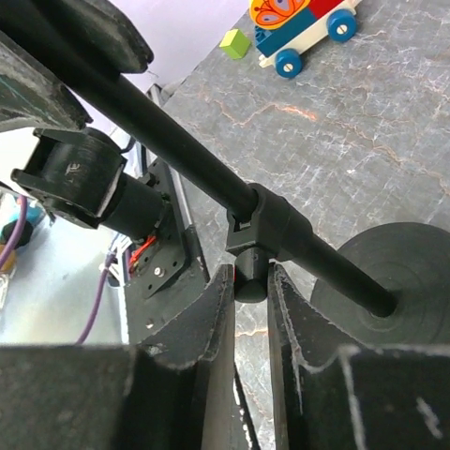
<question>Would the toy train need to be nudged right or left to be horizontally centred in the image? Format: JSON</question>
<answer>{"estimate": "left"}</answer>
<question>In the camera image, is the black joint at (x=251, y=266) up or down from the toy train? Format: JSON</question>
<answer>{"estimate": "down"}</answer>
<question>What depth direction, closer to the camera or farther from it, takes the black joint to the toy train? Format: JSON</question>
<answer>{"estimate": "farther"}</answer>
